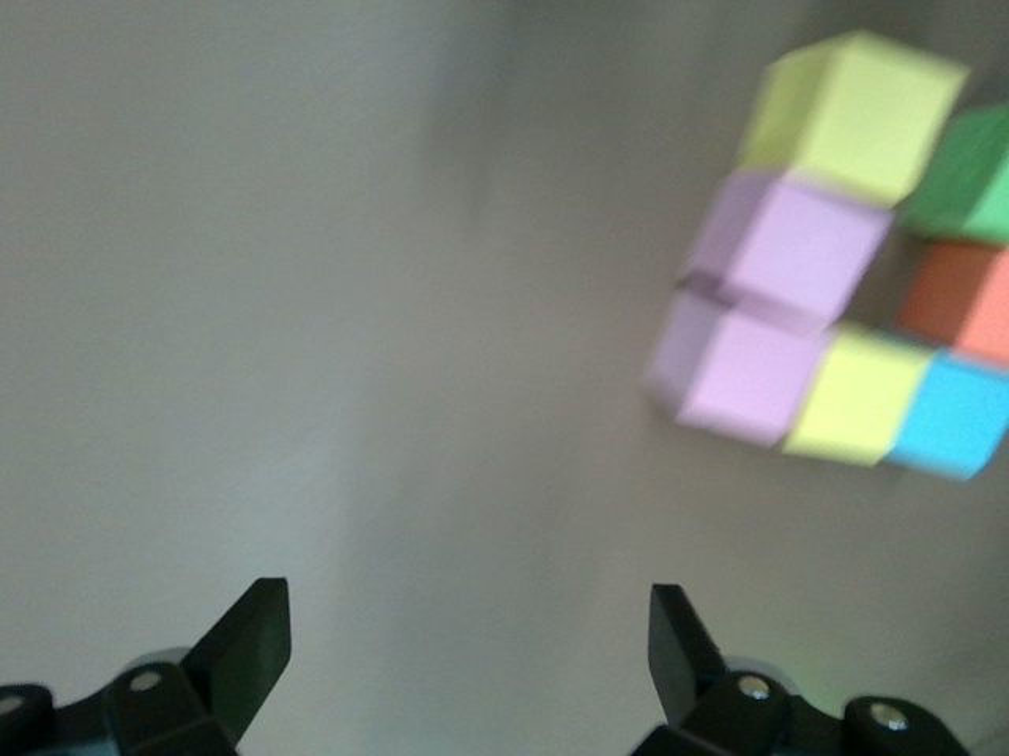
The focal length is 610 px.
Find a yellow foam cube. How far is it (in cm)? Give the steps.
Location: (853, 106)
Edge pixels: (761, 85), (936, 138)
Size in pixels = sqrt((936 - 761)**2 + (138 - 85)**2) = 183 px
Physical size ~ 8.9 cm
Depth = focal length * physical size / size in pixels = 610 * 8.9 / 183 = 29.7 cm
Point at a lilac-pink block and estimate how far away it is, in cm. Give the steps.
Location: (730, 374)
Edge pixels: (657, 346), (803, 395)
Size in pixels = sqrt((803 - 657)**2 + (395 - 346)**2) = 154 px
Physical size ~ 8.3 cm
Depth = focal length * physical size / size in pixels = 610 * 8.3 / 154 = 32.9 cm
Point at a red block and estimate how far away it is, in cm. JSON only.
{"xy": [954, 306], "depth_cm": 33.2}
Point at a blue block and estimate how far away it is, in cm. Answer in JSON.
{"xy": [957, 413], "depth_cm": 33.8}
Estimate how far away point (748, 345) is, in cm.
30.8
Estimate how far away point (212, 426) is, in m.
0.352
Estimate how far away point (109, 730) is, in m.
0.095
